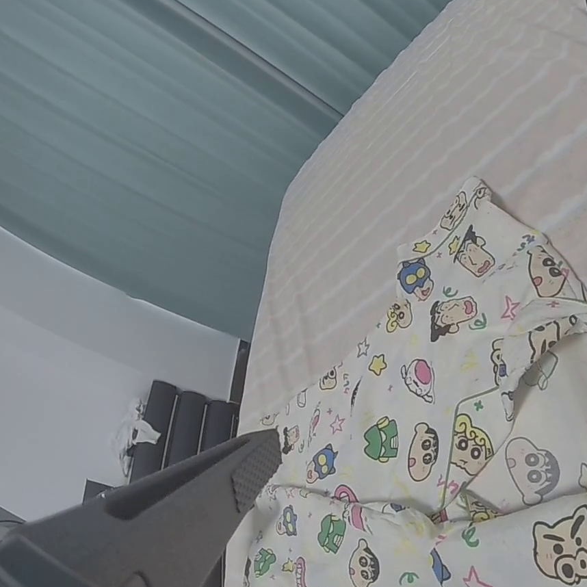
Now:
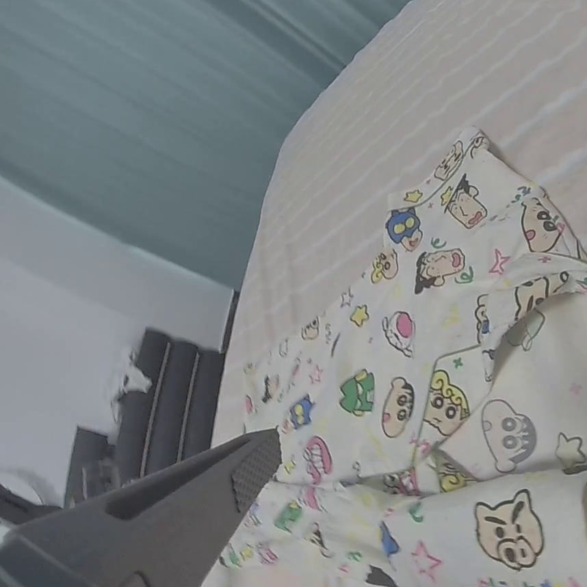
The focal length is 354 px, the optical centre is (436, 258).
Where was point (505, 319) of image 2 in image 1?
[521, 362]
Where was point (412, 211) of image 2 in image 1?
[422, 262]
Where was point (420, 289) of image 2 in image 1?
[436, 337]
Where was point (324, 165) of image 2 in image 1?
[330, 216]
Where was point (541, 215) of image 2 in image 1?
[546, 262]
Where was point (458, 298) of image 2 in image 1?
[474, 344]
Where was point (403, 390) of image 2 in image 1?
[427, 434]
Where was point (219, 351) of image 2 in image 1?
[227, 401]
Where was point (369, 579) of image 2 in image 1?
out of view
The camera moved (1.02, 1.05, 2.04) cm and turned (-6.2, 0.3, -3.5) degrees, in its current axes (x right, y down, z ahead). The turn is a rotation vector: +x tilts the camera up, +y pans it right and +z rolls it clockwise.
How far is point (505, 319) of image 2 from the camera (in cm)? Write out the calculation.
Same point in image 1: (521, 362)
Lens distortion: small
With the camera's turn undone = (521, 362) rotated by (6.2, -0.3, 3.5) degrees = (512, 326)
Disparity in x = 512 − 505 = 7 px, too small to triangulate
Depth by eye ≈ 22.0 cm
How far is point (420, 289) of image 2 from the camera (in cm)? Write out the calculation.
Same point in image 1: (436, 337)
Lens distortion: small
With the camera's turn undone = (436, 337) rotated by (6.2, -0.3, 3.5) degrees = (431, 297)
Disparity in x = 431 − 420 = 11 px
Pixels from centre = 431 − 436 = -5 px
Depth = (focal length × move right − pixels from centre × move ahead) ÷ disparity = (354 × 1.02 − (-5) × 2.04) ÷ 11 = (361.08 − (-10.2)) ÷ 11 = 371.28 ÷ 11 = 33.8 cm
